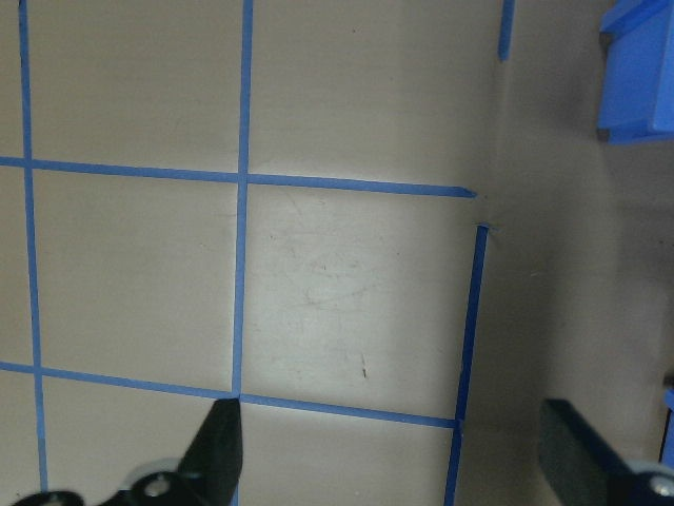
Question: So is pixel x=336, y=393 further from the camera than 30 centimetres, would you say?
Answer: Yes

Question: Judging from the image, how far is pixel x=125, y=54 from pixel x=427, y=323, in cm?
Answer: It's about 41.1 centimetres.

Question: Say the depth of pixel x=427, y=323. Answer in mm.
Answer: Approximately 495 millimetres.

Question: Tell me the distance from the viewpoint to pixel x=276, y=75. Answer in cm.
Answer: It's 47.8 centimetres away.

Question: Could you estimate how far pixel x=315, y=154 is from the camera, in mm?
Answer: 485 millimetres, roughly.

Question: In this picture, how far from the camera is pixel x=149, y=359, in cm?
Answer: Close to 54.8 centimetres.

